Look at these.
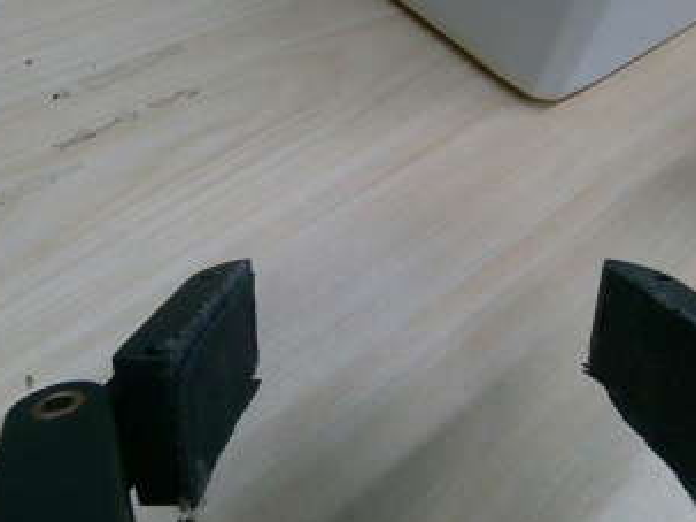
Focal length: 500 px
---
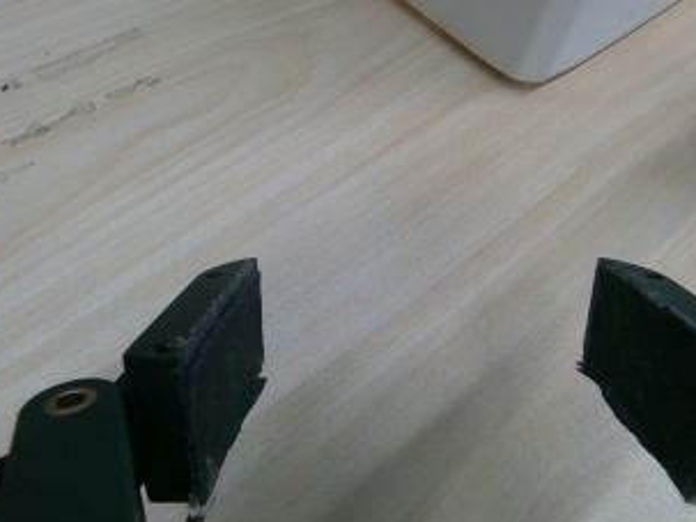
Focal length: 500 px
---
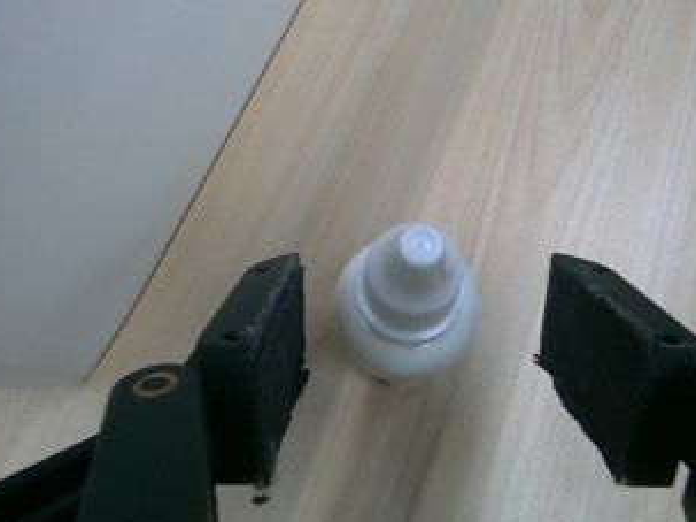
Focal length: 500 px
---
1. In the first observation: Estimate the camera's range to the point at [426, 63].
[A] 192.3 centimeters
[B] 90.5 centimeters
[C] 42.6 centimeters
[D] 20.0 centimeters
D
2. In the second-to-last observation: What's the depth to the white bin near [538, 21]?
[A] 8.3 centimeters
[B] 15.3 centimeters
B
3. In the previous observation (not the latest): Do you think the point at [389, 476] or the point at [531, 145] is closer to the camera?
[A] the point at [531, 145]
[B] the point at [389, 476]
B
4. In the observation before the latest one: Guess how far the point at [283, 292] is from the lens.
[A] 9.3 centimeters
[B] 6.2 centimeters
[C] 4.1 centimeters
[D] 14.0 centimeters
D
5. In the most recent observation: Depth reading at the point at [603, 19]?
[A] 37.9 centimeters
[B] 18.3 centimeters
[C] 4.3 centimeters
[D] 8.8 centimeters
B
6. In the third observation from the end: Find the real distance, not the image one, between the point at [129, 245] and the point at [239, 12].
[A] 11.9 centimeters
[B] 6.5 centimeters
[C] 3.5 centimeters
A
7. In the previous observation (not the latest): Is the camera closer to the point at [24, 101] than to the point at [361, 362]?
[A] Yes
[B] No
B
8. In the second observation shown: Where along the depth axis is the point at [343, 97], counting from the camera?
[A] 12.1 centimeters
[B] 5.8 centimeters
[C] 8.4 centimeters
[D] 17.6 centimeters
D
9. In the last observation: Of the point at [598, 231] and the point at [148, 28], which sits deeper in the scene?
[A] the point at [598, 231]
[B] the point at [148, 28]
A
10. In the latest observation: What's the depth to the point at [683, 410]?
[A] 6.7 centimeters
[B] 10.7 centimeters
A
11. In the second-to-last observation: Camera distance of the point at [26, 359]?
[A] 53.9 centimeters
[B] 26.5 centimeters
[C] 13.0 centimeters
C
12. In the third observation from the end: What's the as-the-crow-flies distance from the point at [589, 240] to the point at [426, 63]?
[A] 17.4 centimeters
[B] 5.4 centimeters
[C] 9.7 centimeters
C
